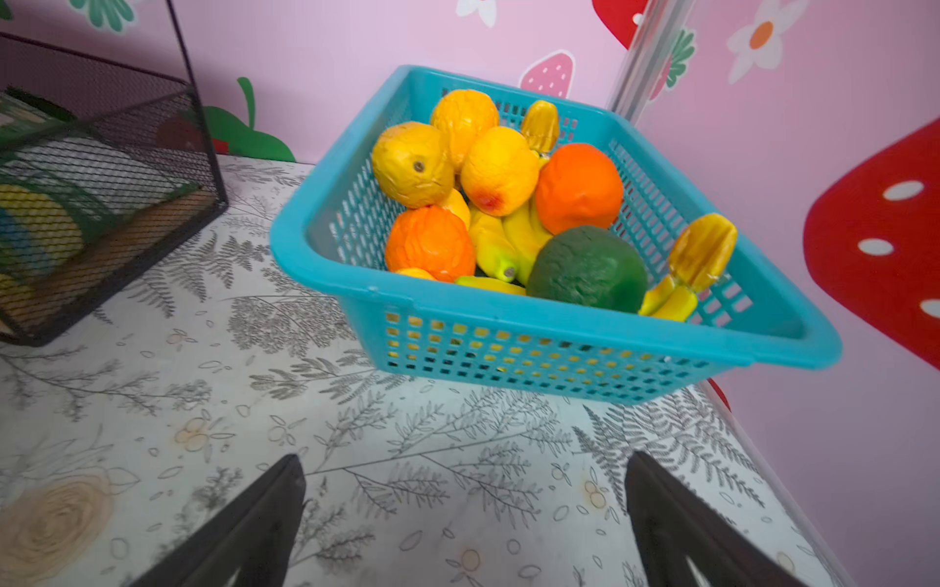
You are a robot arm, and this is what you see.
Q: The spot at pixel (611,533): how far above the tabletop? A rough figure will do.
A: 0in
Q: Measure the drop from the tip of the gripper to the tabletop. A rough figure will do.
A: 4in
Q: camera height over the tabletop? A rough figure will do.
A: 8in
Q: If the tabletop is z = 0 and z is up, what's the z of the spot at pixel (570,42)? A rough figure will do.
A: 6in
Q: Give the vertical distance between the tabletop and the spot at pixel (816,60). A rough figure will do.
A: 8in
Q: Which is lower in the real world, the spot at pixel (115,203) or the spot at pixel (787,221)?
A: the spot at pixel (115,203)
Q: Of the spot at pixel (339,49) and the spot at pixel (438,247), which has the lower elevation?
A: the spot at pixel (438,247)
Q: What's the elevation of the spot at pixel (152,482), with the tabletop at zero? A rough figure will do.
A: 0in
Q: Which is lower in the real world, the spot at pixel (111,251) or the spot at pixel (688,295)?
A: the spot at pixel (111,251)
